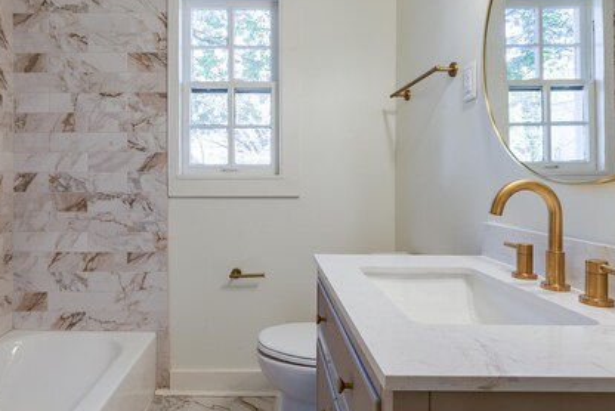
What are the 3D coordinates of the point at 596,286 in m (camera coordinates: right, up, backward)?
(0.55, -0.15, -0.88)

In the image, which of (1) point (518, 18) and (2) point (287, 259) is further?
(2) point (287, 259)

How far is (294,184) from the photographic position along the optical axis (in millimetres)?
2176

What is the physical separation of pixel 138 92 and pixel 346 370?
1.79 meters

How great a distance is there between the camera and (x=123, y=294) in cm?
213

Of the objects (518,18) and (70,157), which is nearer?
(518,18)

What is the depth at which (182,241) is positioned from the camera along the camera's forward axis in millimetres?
2155

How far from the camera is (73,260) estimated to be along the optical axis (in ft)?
6.90

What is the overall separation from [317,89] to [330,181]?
0.47 meters

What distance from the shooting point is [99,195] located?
2090 mm

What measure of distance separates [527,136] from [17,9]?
2340 mm

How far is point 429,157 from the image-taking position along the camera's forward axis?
1.80 m

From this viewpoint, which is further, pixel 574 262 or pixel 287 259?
pixel 287 259

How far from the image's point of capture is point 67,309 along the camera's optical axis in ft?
6.95

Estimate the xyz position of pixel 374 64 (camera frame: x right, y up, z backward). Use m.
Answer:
(0.34, 0.73, -2.19)

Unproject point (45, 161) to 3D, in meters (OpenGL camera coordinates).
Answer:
(-1.33, 0.22, -2.06)

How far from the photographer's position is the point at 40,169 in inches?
80.9

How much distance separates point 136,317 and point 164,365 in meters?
0.28

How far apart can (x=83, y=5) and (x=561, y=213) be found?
222 cm

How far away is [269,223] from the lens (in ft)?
7.19

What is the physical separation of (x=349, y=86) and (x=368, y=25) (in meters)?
0.32
